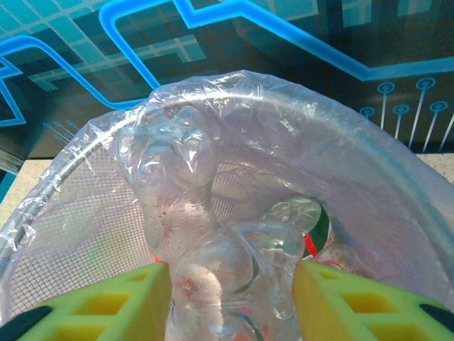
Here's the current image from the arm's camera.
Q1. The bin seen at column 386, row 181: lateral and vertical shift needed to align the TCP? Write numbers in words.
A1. right: seven centimetres; up: two centimetres

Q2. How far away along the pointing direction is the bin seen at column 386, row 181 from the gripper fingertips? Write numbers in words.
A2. four centimetres

